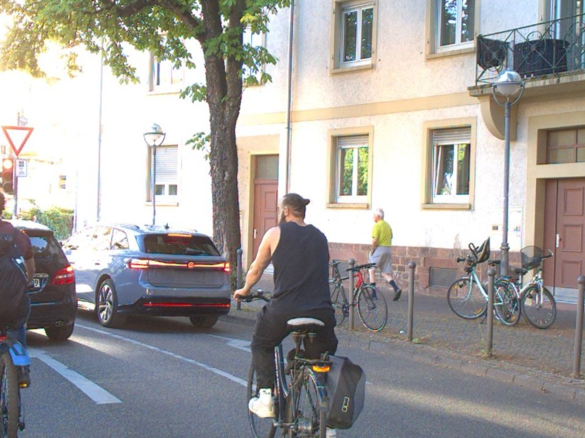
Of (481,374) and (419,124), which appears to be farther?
(419,124)

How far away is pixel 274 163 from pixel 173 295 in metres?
12.6

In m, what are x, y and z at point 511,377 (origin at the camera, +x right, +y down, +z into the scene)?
(2.39, 1.66, 10.50)

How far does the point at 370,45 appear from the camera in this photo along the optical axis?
74.2 feet

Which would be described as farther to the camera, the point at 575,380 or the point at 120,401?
the point at 575,380

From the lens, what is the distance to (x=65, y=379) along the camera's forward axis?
9.52 metres

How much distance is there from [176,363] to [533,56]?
9.58 metres

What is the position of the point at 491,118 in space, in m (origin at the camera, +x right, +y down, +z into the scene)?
(3.77, -1.82, 18.26)

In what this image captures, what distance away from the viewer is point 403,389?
9375mm

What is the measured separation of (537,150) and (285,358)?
12.9 m

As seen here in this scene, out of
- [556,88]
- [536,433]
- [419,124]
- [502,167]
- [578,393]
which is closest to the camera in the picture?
[536,433]

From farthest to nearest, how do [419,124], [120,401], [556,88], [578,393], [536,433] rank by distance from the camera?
[419,124], [556,88], [578,393], [120,401], [536,433]

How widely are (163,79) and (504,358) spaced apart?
18.2 metres

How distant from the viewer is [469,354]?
11.8 meters

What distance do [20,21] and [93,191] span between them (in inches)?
311

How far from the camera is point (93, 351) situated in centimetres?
1148

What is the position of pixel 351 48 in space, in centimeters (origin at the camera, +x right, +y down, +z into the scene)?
(161, -442, 2611)

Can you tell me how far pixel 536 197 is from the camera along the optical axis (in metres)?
18.2

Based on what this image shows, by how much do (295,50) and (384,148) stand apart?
3.90 m

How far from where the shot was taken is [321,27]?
76.1ft

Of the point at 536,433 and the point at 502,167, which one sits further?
the point at 502,167

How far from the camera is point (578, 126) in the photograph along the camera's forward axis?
17.6 metres

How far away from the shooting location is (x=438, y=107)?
20338 mm
